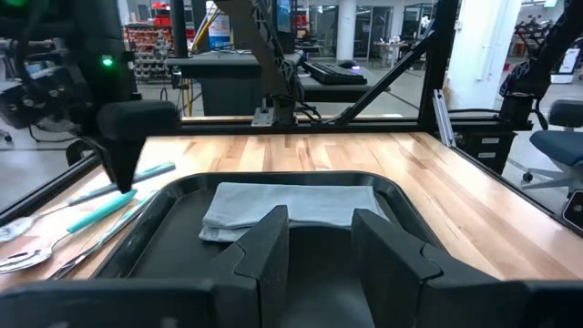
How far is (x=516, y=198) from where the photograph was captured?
17.55 inches

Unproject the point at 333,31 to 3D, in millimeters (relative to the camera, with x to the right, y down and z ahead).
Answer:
(582, -1981, 4307)

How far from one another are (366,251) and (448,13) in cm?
74.1

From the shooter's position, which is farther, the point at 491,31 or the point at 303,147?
the point at 491,31

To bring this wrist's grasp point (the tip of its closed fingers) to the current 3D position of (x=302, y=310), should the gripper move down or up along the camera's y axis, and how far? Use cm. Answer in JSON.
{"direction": "down", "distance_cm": 11.2}

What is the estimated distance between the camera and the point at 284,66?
65.3 centimetres

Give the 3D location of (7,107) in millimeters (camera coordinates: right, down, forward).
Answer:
(-219, -45, 224)

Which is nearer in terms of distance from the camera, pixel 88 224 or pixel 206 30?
pixel 88 224

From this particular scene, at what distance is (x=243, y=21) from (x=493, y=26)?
3801 millimetres

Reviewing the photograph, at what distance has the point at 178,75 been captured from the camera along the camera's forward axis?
105.3 cm

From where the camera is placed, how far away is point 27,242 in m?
0.356

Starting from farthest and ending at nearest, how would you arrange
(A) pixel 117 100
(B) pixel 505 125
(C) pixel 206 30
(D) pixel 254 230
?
(C) pixel 206 30
(B) pixel 505 125
(A) pixel 117 100
(D) pixel 254 230

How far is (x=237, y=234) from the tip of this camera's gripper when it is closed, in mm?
262

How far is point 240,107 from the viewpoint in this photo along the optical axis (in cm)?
272.8

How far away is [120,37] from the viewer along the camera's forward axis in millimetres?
278

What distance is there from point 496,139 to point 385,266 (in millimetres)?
848

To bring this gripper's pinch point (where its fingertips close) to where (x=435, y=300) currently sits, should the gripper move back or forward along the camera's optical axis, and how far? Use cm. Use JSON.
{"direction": "back", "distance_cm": 5.6}

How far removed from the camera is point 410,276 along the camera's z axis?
0.063 m

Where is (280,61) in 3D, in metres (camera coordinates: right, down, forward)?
(-0.030, -0.228, 0.638)

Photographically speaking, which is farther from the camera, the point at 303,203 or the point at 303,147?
the point at 303,147

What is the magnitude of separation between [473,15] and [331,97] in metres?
3.348

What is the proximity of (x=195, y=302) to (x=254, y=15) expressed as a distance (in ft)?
1.858

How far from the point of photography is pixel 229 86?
2.733 meters

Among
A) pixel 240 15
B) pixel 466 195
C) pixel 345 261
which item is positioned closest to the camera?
pixel 345 261

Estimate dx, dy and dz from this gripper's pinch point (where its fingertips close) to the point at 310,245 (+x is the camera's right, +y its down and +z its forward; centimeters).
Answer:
(0.9, 7.4, 23.8)

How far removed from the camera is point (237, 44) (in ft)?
4.184

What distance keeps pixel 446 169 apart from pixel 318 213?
300 millimetres
